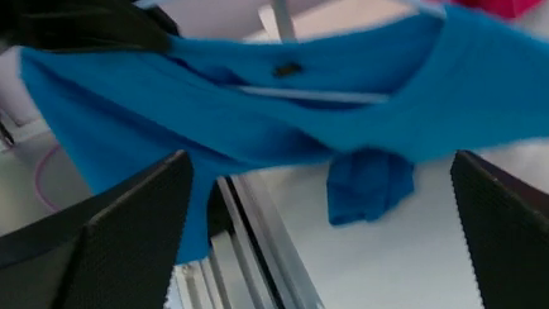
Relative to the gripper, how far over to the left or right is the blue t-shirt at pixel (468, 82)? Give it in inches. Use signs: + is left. -3.4
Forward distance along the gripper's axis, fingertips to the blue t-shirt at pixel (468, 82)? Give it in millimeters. 107
